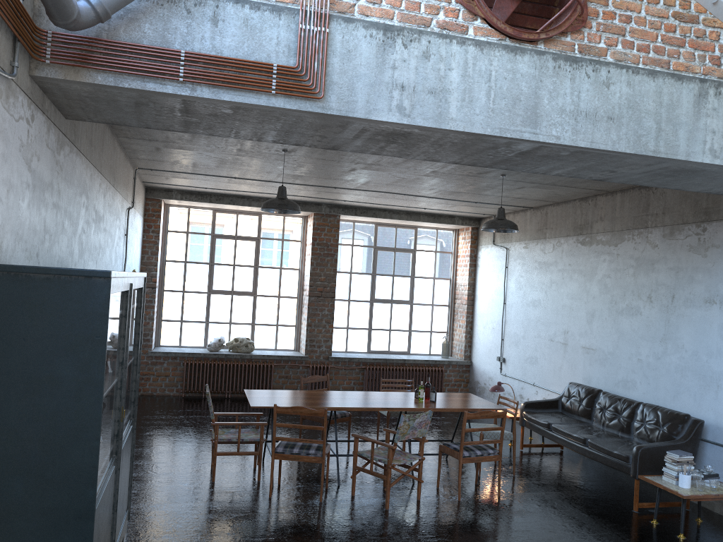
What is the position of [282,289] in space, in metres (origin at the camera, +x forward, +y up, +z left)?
(13.21, -0.39, 1.66)

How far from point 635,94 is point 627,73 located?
18 cm

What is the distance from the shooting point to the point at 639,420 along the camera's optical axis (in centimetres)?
773

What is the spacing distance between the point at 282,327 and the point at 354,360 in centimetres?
172

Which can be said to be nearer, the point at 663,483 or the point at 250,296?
the point at 663,483

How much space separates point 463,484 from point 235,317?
6.88 metres

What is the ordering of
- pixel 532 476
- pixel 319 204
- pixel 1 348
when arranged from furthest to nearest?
pixel 319 204, pixel 532 476, pixel 1 348

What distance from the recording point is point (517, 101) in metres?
4.51

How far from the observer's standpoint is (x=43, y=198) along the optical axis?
4.24m

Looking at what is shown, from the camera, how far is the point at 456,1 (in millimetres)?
4512

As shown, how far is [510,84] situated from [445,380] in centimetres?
955

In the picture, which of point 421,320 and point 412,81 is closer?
point 412,81

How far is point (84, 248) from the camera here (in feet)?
19.3

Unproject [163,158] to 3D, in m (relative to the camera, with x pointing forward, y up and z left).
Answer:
(8.70, 1.56, 2.75)

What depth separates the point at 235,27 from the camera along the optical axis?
4010 millimetres

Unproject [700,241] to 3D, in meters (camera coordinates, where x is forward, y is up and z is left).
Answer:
(7.47, 0.36, -4.05)

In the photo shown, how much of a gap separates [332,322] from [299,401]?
534cm

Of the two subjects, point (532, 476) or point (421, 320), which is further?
point (421, 320)

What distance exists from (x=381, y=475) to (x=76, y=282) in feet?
13.9

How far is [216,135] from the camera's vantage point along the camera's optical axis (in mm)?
4985

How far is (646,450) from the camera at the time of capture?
686 centimetres

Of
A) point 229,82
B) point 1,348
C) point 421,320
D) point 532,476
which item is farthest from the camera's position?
point 421,320

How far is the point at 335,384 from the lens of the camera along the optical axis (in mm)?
12689
